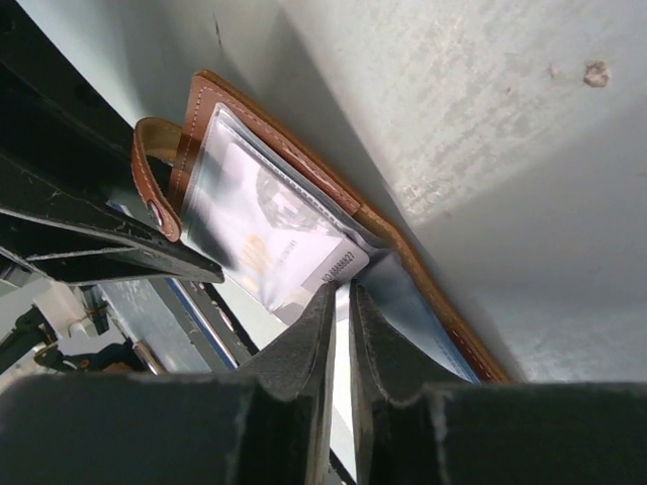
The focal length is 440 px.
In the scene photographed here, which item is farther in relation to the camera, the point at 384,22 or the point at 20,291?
the point at 20,291

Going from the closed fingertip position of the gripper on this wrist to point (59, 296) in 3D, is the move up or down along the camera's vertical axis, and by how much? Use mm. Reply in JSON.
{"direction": "down", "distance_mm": 98}

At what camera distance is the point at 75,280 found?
0.657ft

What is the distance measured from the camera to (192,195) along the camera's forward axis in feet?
0.560

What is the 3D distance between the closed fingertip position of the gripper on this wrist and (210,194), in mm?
60

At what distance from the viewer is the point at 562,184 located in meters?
0.083

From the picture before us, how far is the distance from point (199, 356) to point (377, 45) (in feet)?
1.194

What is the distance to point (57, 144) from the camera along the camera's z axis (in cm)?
17.9

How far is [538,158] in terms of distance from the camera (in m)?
0.084

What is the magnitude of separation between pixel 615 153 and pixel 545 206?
18 mm

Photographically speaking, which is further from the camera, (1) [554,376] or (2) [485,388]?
(1) [554,376]

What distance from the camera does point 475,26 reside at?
0.266ft

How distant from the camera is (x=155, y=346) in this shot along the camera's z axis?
592 mm

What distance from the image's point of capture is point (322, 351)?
0.090 meters

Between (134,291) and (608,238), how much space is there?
0.488 metres

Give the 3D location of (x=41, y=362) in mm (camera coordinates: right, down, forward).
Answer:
(-571, 243, 908)

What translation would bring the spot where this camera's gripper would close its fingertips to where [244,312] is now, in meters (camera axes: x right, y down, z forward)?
(-0.054, 0.025, 0.115)

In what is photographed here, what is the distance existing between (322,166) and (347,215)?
0.016m

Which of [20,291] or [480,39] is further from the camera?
[20,291]

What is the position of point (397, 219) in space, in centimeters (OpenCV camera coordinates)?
(2.1, -0.7, 12.4)

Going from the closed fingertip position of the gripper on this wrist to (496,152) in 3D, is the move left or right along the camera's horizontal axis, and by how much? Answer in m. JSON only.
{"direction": "right", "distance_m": 0.030}

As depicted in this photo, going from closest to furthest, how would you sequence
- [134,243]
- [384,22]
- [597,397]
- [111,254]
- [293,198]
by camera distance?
[597,397]
[384,22]
[293,198]
[134,243]
[111,254]

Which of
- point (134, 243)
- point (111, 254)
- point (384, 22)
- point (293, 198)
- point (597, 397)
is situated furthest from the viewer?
point (111, 254)

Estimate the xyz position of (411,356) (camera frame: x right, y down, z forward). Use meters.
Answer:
(0.018, 0.023, 0.086)

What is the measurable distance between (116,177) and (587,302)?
0.591 ft

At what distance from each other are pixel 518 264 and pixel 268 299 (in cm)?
10.6

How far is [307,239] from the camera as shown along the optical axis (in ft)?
0.462
